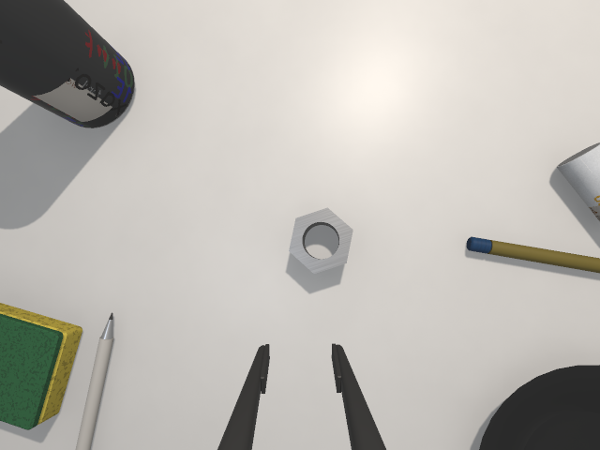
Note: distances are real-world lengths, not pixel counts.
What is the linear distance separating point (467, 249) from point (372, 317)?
0.262 ft

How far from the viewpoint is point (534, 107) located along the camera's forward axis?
22.5 cm

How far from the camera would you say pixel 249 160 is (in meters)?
0.241

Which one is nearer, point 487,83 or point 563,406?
point 563,406

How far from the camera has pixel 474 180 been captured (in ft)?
0.733

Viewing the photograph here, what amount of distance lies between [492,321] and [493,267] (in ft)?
0.116

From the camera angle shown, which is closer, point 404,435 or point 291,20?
point 404,435

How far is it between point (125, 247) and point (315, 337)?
0.518 feet

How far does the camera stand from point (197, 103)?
0.249 metres

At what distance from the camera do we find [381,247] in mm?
225

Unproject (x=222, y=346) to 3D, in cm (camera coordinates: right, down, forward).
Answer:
(-5.5, 8.7, 22.9)

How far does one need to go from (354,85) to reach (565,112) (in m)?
0.147

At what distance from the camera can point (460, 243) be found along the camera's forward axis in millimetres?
220

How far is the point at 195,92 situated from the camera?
0.250 metres

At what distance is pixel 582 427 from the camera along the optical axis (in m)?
0.199

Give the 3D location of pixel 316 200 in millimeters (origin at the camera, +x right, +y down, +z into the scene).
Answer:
(12, -18, 233)

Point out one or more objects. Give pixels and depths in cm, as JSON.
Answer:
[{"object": "pen", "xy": [533, 254], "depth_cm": 20.6}, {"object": "can", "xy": [62, 63], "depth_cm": 19.0}, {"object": "nut", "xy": [321, 218], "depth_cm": 21.1}]
